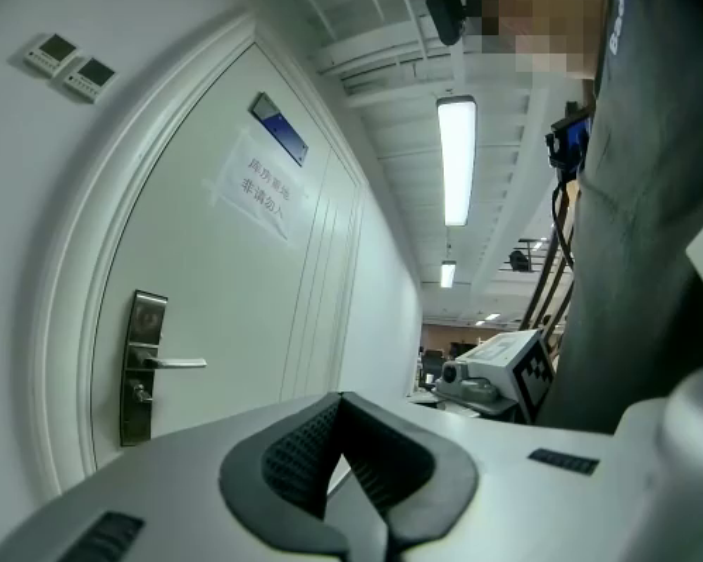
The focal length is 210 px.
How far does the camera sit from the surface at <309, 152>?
0.803 m

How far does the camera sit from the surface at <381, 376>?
1.941 m

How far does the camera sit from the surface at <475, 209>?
2.112 m

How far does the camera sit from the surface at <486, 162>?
1.501 m

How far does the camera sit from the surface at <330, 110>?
0.945 m

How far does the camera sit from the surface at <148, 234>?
0.321 m

